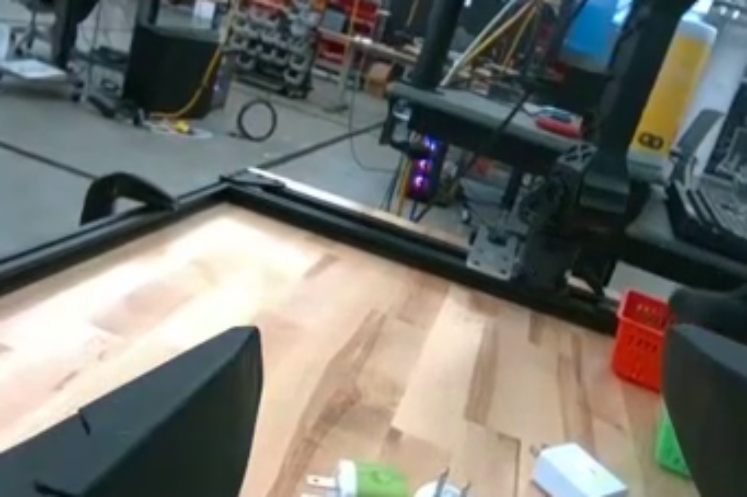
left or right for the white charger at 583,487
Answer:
right
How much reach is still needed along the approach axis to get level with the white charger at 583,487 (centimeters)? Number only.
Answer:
24.4
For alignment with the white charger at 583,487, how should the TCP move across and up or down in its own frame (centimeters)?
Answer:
right: 9.6 / down: 23.1
